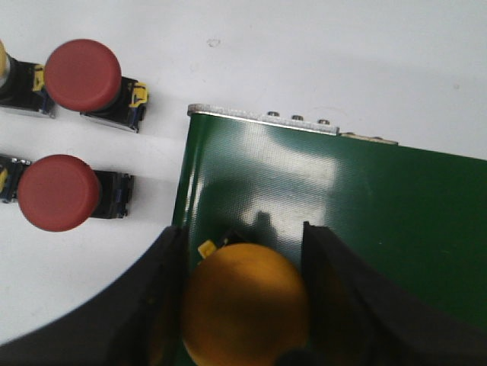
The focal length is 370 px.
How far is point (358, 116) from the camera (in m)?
0.27
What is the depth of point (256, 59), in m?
0.27
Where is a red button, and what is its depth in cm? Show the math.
Position in the image: (58, 187)
Opposite edges: (58, 155), (58, 231)
Size in the image = 231 - 155 = 76 px
Physical size ≈ 3.7 cm
Distance from the camera = focal length · physical size / size in the image = 370 · 3.7 / 76 = 18.0 cm
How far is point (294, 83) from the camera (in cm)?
27.1
